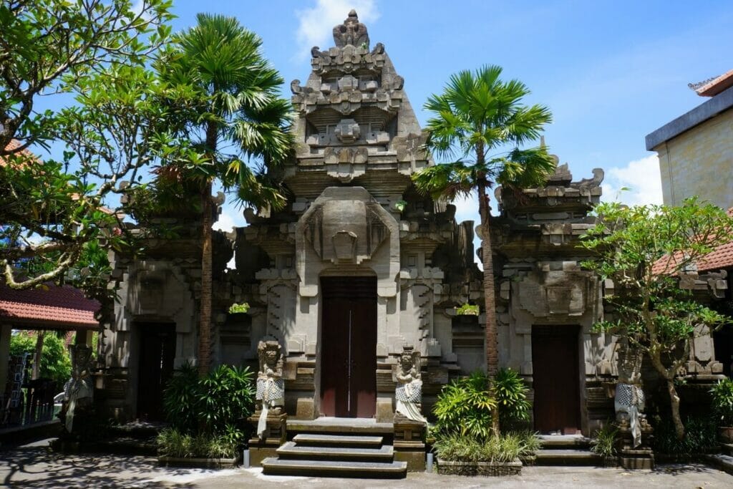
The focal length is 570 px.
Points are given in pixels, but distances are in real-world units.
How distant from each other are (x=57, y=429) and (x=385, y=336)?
32.1ft

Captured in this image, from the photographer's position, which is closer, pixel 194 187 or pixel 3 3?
pixel 3 3

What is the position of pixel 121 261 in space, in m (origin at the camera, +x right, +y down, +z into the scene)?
(-5.79, 0.41, 13.53)

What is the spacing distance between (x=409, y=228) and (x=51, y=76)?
282 inches

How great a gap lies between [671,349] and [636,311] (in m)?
1.40

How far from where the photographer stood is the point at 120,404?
1291 centimetres

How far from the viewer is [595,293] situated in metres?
12.1

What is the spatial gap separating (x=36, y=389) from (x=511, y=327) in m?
13.3

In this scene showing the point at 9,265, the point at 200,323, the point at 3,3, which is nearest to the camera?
the point at 3,3

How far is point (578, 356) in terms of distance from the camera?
1252cm

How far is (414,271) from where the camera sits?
12.5 m

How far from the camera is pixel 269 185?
40.3 ft

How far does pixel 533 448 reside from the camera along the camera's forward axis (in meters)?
11.1

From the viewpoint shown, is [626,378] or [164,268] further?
[164,268]

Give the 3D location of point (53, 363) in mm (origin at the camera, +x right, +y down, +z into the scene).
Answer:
(-13166, 4996, 24078)

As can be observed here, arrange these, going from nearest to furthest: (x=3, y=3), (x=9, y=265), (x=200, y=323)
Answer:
1. (x=3, y=3)
2. (x=9, y=265)
3. (x=200, y=323)

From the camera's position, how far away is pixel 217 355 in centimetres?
1304

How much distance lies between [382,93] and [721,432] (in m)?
10.0

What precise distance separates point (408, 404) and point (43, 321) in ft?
34.1

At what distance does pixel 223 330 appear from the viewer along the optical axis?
1310 centimetres

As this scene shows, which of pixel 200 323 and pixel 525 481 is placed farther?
pixel 200 323

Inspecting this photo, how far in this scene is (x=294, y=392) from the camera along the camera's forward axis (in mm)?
12141

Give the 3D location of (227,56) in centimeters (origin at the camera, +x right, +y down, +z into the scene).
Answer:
(-279, -378, 1153)
